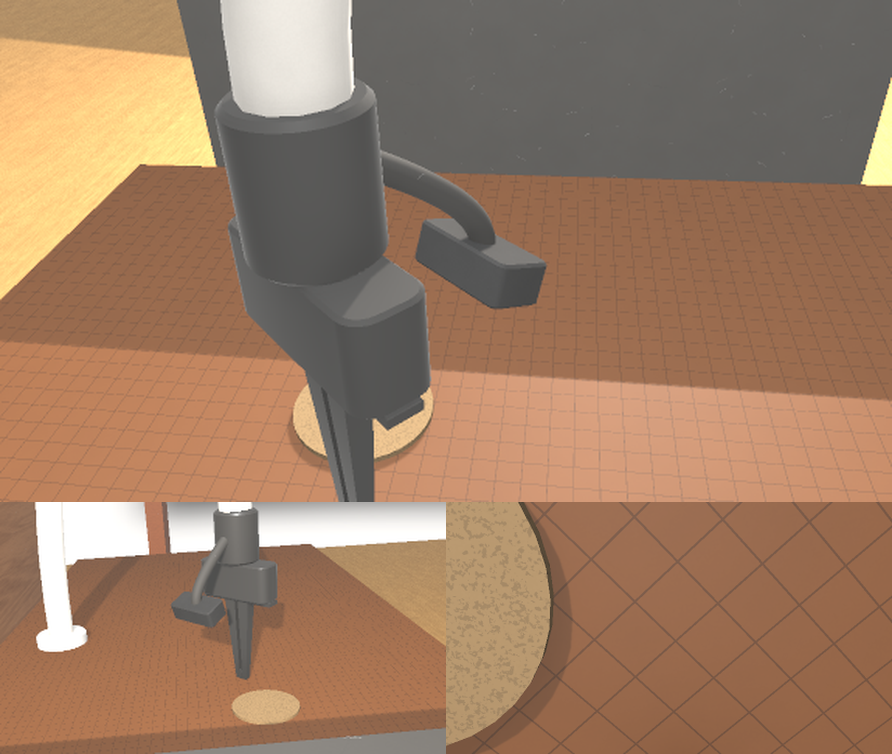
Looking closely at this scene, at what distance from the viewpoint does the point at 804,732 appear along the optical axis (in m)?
0.143

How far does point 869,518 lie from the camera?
122 mm

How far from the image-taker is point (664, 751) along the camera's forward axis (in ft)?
0.474

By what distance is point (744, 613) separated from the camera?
13.0 centimetres

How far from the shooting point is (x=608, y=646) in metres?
0.133

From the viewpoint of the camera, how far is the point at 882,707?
5.50 inches
